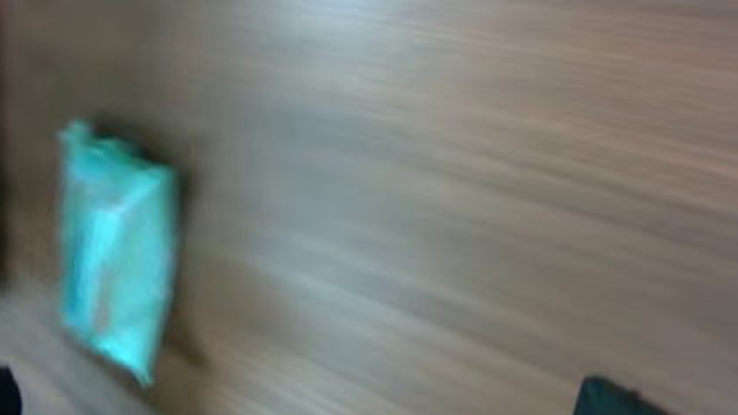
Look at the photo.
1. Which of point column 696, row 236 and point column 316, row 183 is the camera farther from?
point column 316, row 183
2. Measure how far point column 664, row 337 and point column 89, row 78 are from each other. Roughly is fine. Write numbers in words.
twenty-nine centimetres
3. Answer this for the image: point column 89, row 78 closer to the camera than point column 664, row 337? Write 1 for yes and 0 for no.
0
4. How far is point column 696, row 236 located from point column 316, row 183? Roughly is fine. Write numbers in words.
fourteen centimetres
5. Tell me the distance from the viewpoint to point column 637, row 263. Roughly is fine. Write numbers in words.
twenty centimetres
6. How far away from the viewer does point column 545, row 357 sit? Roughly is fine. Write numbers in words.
twenty-three centimetres
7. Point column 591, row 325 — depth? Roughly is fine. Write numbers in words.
twenty-two centimetres
